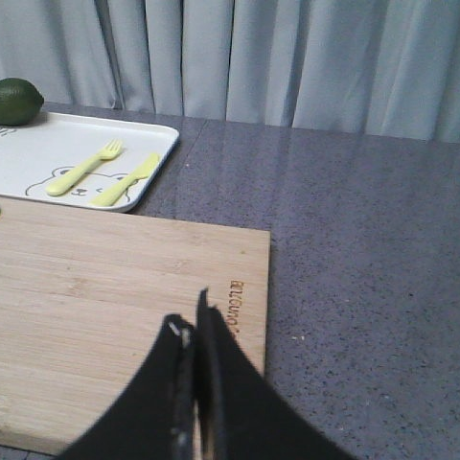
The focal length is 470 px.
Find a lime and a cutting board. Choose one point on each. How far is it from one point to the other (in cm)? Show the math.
Lime: at (11, 101), depth ≈ 66.5 cm
Cutting board: at (22, 320), depth ≈ 32.7 cm
Offset in the image plane ≈ 26.9 cm
Depth offset = 66.5 - 32.7 = 33.8 cm
Straight-line distance = sqrt(offset in the image plane^2 + depth offset^2) = sqrt(26.9^2 + 33.8^2) = 43.2 cm
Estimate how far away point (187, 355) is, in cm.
9.2
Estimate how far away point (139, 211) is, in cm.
50.0
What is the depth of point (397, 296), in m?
0.39
